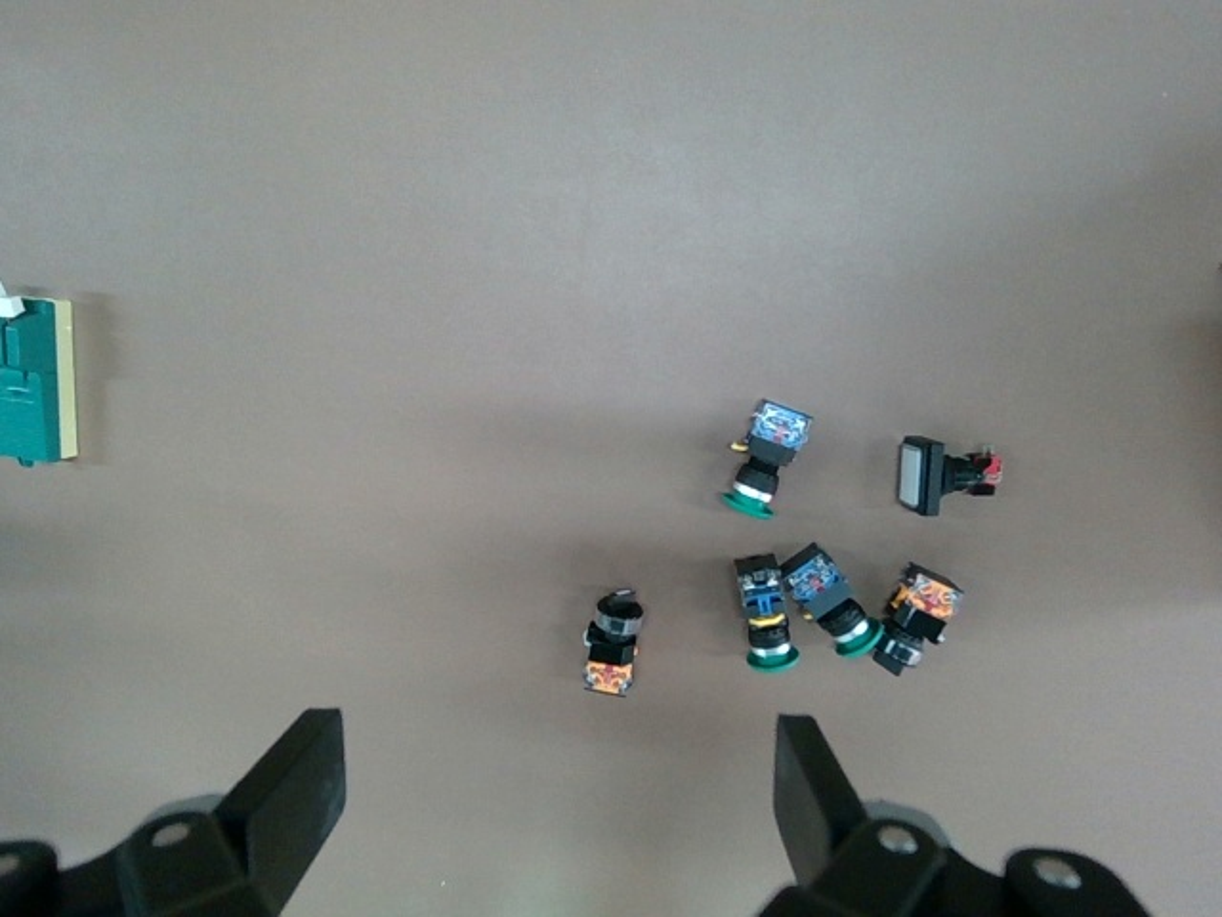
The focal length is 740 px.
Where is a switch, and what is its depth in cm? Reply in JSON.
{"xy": [33, 381], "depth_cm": 52.8}
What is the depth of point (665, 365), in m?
0.520
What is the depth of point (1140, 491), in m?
0.511
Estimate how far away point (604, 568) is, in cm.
55.6
